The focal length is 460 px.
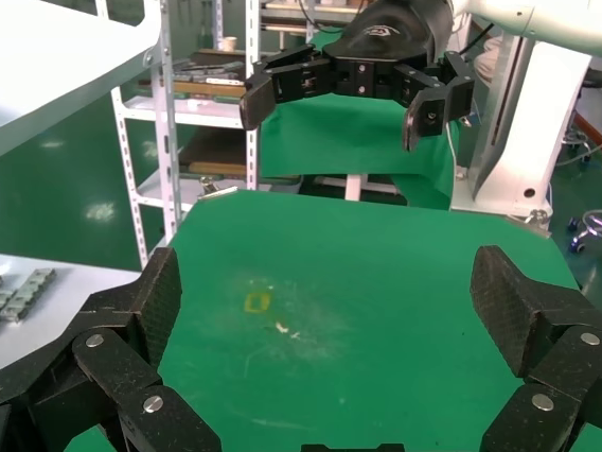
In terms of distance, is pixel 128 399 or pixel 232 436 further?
pixel 232 436

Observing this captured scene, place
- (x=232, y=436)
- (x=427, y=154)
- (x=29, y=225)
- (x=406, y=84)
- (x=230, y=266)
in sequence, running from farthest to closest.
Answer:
1. (x=29, y=225)
2. (x=427, y=154)
3. (x=230, y=266)
4. (x=232, y=436)
5. (x=406, y=84)

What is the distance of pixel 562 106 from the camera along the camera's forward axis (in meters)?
1.729

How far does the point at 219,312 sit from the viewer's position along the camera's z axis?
1.844 feet

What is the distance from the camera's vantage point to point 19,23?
557 millimetres

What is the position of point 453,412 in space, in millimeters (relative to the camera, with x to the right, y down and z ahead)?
(155, 190, 471)

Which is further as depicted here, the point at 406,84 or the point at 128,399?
the point at 406,84

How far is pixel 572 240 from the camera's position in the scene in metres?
2.180

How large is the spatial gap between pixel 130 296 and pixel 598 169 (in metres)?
3.394

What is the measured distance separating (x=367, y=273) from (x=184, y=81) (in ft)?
3.929

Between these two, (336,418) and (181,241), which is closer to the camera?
(336,418)

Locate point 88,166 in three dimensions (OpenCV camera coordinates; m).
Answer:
(-1.157, -0.326, 2.483)

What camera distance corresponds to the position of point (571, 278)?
67.6 cm

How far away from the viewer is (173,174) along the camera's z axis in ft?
2.287

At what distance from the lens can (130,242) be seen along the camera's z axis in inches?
77.46

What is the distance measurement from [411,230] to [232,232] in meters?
0.285

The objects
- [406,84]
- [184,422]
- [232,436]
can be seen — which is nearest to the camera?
[184,422]

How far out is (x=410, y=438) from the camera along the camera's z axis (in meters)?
0.442

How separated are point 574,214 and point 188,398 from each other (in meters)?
2.504

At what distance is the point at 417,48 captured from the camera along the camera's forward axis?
0.338 m

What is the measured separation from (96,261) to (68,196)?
55.9 cm

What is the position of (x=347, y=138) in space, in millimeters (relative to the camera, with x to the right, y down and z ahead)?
(141, -270, 1428)

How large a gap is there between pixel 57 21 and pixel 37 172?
6.952ft
